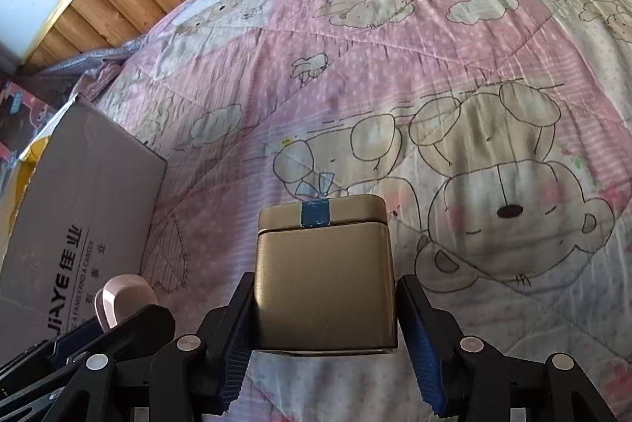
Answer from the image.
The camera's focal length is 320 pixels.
Range to the gold tin?
Answer:
100 millimetres
Range to the quilt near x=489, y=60?
Answer:
193 millimetres
How far should the jaws open to grab the gold tin?
Answer:
46 millimetres
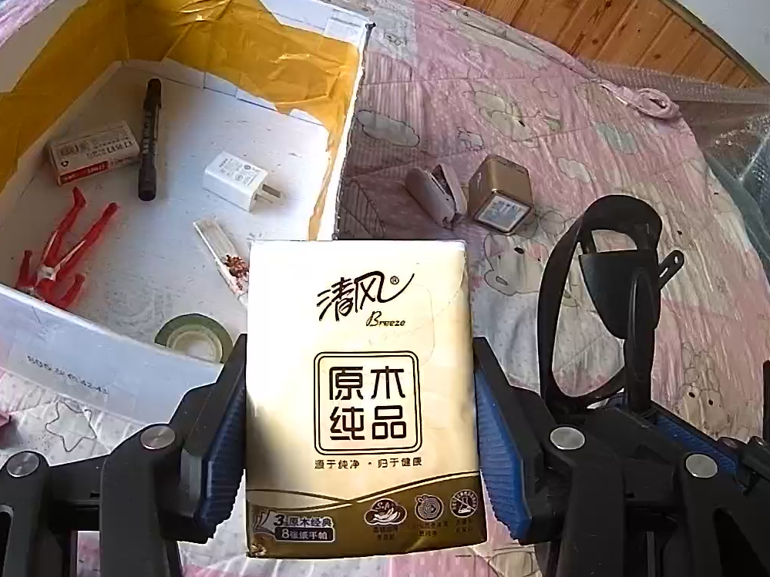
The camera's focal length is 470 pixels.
Range to the charger?
Answer:
341 millimetres
Range to the tape roll?
Answer:
272 millimetres
How far should the jaws open to grab the stapler?
Answer:
57 millimetres
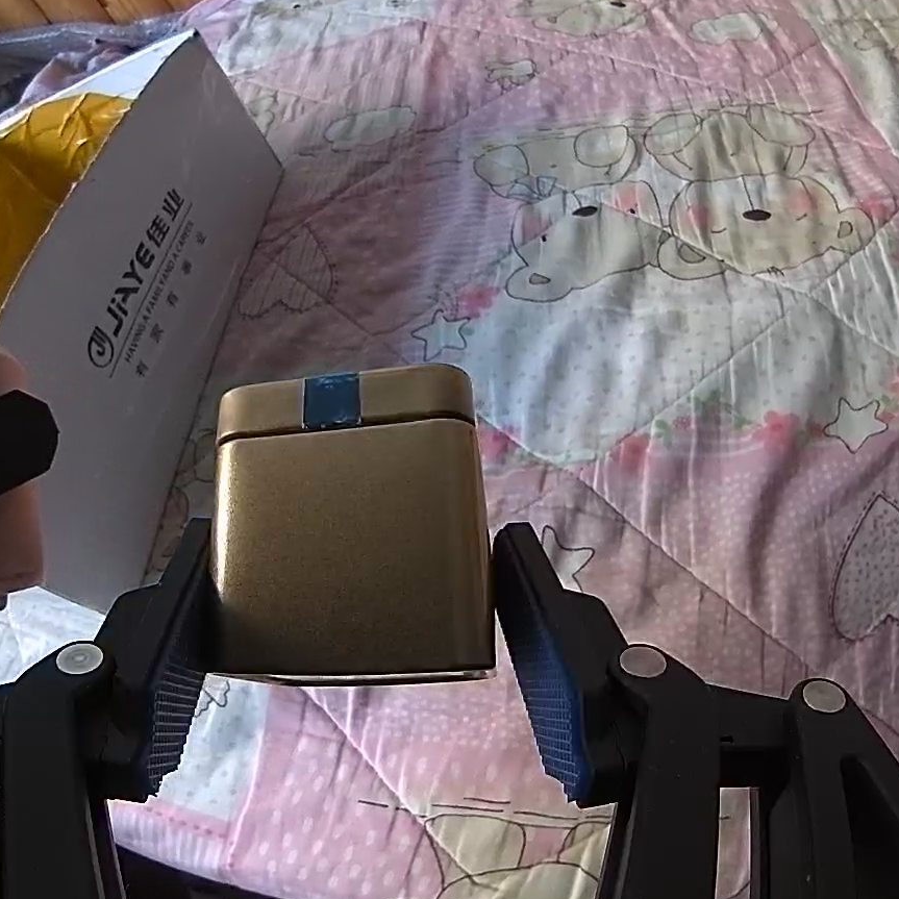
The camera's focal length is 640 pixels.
Range to the gold metal tin?
Answer:
100 millimetres
How far should the jaws open to grab the gold metal tin?
Answer:
46 millimetres
